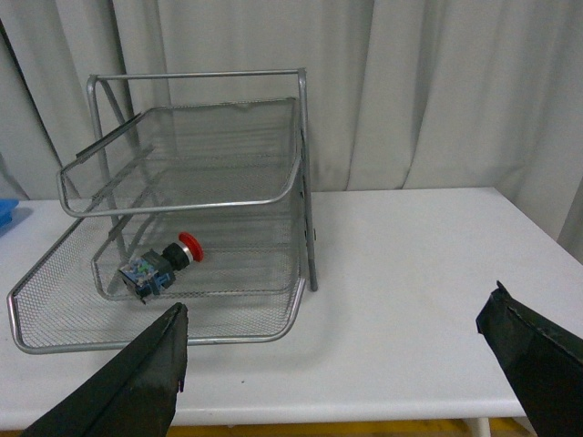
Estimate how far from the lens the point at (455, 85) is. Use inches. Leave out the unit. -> 24.5
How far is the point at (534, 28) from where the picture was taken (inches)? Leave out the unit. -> 22.7
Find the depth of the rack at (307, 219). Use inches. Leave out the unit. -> 17.4
